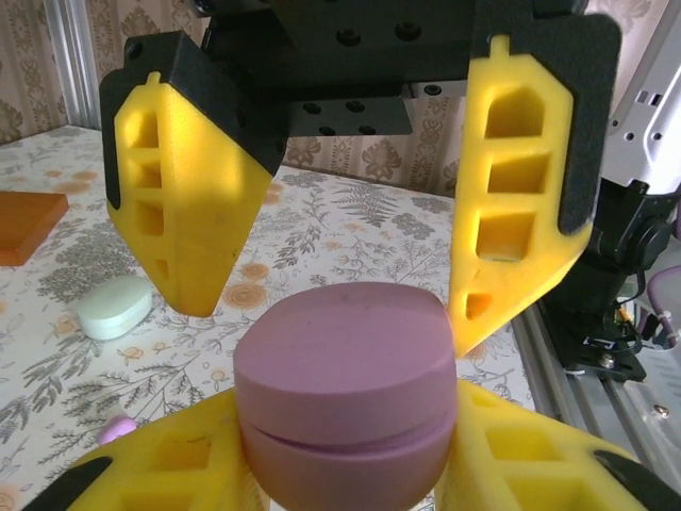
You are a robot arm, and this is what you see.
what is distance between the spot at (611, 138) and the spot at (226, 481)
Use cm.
39.0
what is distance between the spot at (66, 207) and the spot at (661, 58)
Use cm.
58.1
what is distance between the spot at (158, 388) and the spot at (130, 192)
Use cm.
21.5
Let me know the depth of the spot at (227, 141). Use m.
0.130
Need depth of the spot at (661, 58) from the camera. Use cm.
30.4
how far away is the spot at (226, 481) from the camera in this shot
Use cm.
5.7
